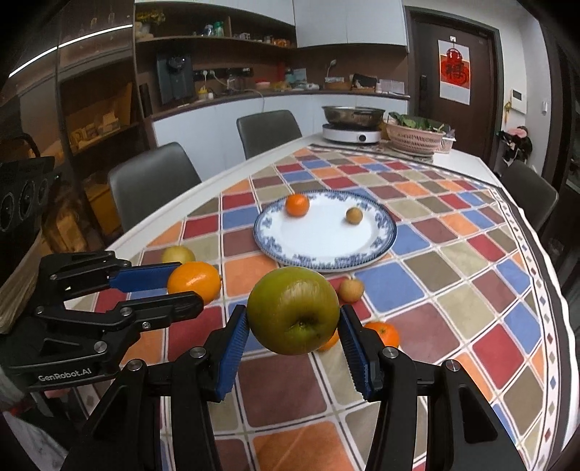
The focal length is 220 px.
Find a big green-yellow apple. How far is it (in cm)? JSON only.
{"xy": [293, 311], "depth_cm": 9.6}
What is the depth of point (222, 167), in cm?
119.2
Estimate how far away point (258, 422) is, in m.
0.14
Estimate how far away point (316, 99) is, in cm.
173.4
